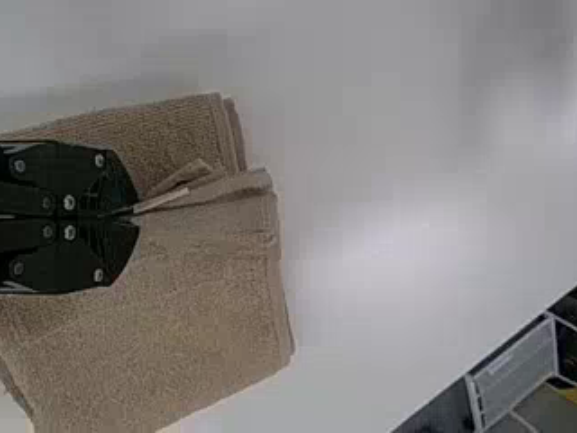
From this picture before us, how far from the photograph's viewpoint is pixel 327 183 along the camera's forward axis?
0.317 metres

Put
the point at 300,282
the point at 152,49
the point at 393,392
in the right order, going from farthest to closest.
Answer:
the point at 393,392 → the point at 300,282 → the point at 152,49

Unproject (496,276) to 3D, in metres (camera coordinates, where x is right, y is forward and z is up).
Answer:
(0.230, 0.444, -0.067)

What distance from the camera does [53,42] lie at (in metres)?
0.213

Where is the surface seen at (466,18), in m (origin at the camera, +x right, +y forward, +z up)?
(0.149, 0.335, 0.167)

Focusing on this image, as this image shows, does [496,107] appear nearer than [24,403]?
No

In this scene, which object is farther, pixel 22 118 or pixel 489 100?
pixel 489 100

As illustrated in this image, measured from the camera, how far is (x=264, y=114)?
279 mm

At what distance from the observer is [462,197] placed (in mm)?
389

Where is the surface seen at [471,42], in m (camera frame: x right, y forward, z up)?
(0.158, 0.344, 0.151)

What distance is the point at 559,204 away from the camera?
46.0cm

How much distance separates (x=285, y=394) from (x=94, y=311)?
200mm

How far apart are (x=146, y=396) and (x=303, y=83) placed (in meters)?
0.244

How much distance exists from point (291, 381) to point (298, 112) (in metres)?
0.235

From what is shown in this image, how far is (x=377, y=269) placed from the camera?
365 mm

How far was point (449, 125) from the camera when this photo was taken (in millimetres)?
358

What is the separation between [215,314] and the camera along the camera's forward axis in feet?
0.885

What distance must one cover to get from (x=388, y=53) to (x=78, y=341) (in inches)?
11.88

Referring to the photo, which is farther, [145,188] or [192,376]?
[192,376]

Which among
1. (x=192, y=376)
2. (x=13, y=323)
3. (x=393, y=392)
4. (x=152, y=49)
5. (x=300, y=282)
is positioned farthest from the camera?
(x=393, y=392)

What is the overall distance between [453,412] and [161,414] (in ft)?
6.590

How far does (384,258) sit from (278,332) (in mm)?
127

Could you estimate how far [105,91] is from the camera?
0.231 m
